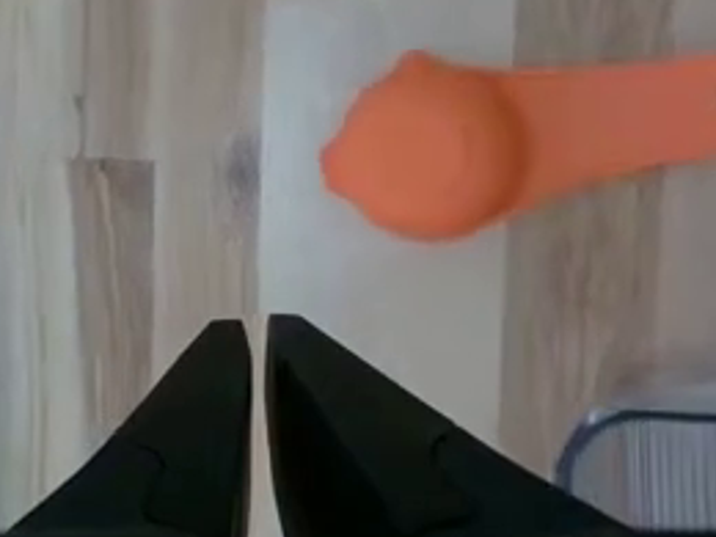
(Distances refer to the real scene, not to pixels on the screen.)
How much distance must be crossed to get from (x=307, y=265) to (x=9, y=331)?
137 mm

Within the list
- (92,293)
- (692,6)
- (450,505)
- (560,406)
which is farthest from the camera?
(92,293)

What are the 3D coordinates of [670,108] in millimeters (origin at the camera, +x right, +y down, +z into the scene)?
(94, -50, 298)

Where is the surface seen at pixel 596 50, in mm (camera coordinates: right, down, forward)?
(74, -70, 304)

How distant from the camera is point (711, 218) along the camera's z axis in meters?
0.303

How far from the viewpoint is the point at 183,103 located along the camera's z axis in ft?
1.102

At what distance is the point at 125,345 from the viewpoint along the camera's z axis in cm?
35.4

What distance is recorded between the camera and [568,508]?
0.219 feet

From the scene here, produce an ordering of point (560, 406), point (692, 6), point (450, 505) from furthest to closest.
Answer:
point (560, 406) > point (692, 6) > point (450, 505)

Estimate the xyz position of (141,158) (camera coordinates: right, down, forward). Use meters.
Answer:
(-0.085, -0.043, 0.343)

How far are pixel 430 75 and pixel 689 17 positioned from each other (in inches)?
3.13

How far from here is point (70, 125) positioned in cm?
34.7

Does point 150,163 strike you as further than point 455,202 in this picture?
Yes

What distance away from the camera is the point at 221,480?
0.217ft

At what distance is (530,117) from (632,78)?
0.032 m

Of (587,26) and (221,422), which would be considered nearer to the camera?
(221,422)

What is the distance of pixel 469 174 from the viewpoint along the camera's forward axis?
0.294 metres

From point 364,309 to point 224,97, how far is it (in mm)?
94

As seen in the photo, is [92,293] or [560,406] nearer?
[560,406]

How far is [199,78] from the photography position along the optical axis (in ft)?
1.094

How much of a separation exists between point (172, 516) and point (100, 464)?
0.033ft

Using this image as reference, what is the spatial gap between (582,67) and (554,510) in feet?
0.851

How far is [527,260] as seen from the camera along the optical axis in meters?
0.317
